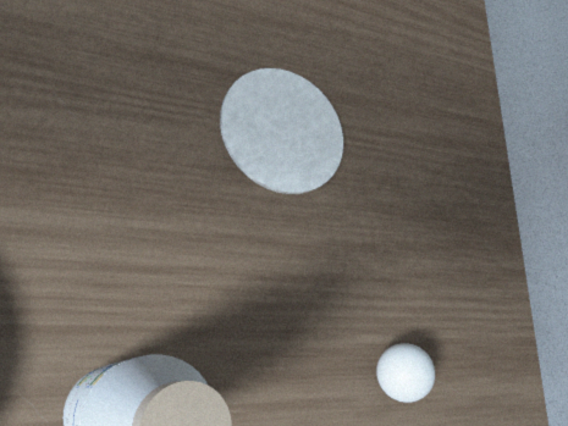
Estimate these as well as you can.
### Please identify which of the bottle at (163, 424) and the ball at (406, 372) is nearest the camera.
the bottle

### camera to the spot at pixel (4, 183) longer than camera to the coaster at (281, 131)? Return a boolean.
false

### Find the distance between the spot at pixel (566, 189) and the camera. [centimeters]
around 180.6cm

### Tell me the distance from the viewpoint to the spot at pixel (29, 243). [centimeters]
around 31.5cm

